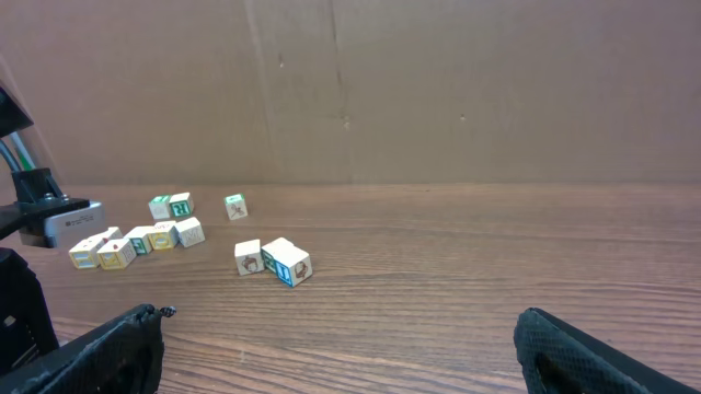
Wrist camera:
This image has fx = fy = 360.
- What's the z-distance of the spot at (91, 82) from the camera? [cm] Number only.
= 72.6
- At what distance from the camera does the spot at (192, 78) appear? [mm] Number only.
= 655
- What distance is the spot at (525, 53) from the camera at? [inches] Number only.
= 19.8
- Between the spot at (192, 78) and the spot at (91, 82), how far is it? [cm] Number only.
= 25.2
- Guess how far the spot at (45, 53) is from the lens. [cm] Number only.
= 72.3
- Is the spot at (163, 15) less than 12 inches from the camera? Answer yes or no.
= No
